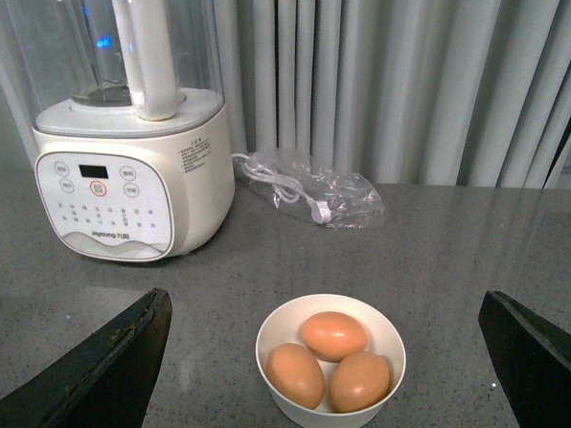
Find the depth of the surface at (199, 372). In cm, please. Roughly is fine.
34 cm.
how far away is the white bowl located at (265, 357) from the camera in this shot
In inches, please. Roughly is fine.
12 in.
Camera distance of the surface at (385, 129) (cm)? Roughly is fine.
64 cm.
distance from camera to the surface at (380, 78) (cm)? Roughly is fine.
61 cm.
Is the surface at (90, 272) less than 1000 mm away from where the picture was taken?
Yes.
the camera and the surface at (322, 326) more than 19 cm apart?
Yes.
